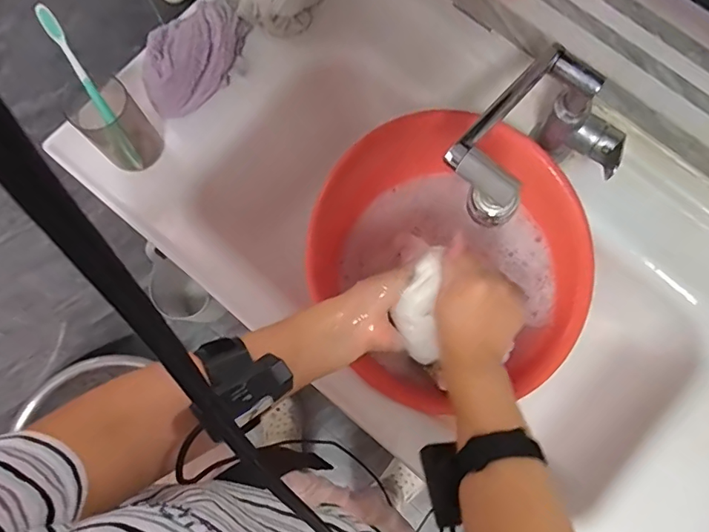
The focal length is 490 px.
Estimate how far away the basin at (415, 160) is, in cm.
61.1
